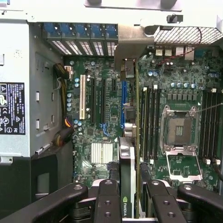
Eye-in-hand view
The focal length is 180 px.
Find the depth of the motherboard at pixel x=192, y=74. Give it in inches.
That's 14 inches.
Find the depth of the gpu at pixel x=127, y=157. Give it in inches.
That's 5 inches.
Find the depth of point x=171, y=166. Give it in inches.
That's 15 inches.
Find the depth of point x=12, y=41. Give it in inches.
That's 9 inches.
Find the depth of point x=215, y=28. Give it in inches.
That's 8 inches.
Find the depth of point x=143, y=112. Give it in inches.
That's 14 inches.
